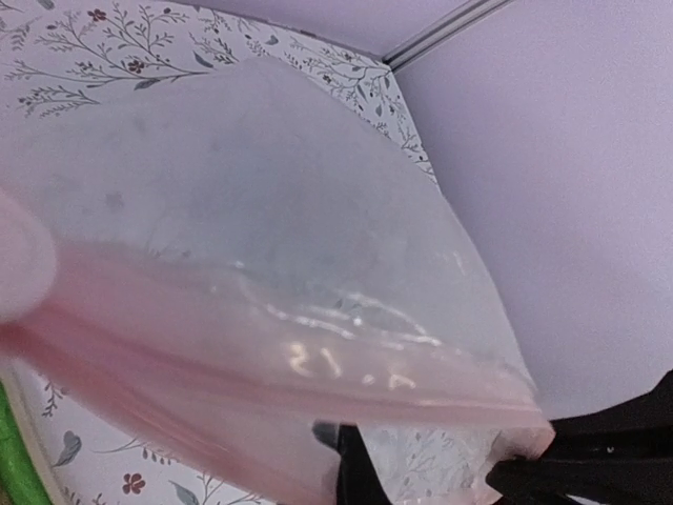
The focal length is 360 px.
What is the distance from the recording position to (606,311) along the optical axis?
18.24 inches

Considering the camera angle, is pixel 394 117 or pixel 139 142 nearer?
pixel 139 142

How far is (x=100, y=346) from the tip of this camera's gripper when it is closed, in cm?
17.4

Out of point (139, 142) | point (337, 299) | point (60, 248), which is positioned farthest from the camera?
point (337, 299)

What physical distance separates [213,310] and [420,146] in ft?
1.49

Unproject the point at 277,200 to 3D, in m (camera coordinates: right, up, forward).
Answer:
(-0.053, 0.044, 0.331)

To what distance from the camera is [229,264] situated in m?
0.28

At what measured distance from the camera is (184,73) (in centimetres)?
29.4

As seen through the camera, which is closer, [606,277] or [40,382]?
[40,382]

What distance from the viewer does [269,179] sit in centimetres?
33.3

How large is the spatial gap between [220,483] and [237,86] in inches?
14.23

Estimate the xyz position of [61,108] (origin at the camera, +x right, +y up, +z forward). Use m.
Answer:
(-0.209, 0.107, 0.207)

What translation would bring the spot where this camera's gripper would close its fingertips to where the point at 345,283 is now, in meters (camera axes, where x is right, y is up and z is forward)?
(0.011, 0.018, 0.249)

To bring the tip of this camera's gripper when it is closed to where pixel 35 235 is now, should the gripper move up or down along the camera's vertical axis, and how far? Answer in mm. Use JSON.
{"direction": "up", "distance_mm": 60}

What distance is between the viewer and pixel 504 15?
48.0 centimetres

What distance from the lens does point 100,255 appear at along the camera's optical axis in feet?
0.69

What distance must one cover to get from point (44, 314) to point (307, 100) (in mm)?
352

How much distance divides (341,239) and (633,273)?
0.47 metres

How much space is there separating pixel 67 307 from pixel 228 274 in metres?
0.13

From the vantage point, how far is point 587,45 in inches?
15.89

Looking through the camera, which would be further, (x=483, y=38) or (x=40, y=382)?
(x=483, y=38)

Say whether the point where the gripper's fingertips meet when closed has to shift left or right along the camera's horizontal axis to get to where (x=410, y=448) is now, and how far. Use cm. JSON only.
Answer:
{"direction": "right", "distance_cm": 8.8}

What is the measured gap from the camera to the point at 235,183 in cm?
30.6

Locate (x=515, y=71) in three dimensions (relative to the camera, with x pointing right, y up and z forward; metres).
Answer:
(0.303, 0.294, 0.495)

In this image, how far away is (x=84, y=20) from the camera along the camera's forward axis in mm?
227

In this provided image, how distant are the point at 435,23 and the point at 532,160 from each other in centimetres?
29.5

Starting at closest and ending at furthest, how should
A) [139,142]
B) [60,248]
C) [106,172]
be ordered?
[60,248], [106,172], [139,142]
